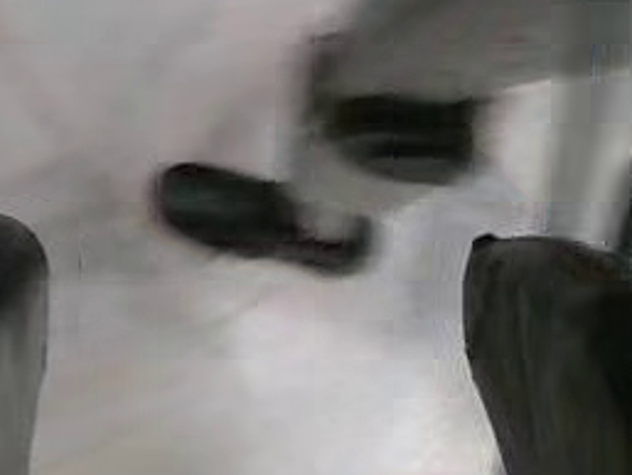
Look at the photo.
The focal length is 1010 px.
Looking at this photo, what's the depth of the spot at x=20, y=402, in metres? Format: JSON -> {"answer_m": 0.084}
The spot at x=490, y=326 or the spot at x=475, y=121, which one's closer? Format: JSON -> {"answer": "spot at x=490, y=326"}
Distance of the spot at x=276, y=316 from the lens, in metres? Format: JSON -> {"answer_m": 0.819}
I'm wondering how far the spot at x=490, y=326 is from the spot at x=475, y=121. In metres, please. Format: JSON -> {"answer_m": 0.394}
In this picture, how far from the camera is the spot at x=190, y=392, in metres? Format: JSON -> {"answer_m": 0.782}
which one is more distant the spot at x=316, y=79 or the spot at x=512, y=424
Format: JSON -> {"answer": "spot at x=316, y=79"}
